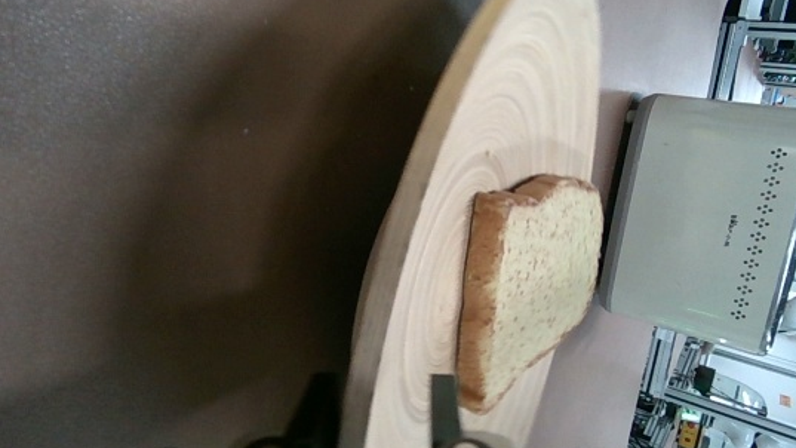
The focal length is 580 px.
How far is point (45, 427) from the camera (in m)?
0.14
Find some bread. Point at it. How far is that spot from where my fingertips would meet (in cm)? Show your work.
Where the fingertips would meet: pixel (383, 430), depth ≈ 16.4 cm
Bread: pixel (531, 264), depth ≈ 26.0 cm
Ahead = object depth - fingertip depth = 26.0 - 16.4 = 9.6 cm
Right of the fingertips ≈ 6.1 cm
Down from the fingertips ≈ -3.9 cm
Distance = √(ahead² + right² + down²) = √(9.6² + 6.1² + (-3.9)²) = 12.0 cm
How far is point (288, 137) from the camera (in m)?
0.18
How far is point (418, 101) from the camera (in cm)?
24.4
